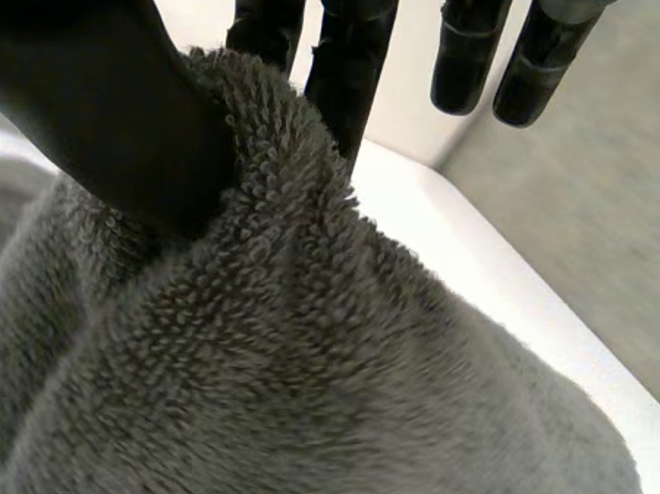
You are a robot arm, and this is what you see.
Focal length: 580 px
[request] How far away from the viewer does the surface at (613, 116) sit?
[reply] about 77.4 cm
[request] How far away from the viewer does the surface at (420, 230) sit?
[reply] about 66.3 cm
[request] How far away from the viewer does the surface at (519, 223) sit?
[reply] about 84.3 cm
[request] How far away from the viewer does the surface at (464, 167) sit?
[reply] about 95.6 cm
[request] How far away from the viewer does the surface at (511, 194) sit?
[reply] about 87.1 cm
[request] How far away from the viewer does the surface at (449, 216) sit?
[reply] about 78.6 cm
